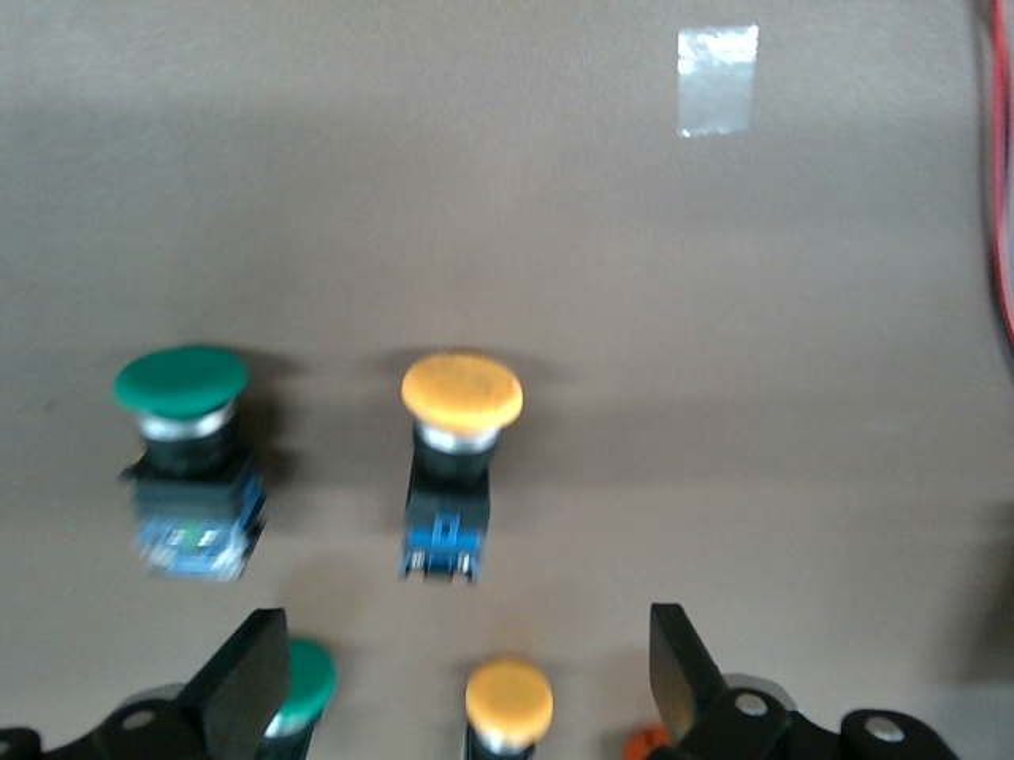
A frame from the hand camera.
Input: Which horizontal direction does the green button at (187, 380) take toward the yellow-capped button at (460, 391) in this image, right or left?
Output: right
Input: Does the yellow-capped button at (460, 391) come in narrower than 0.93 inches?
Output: No
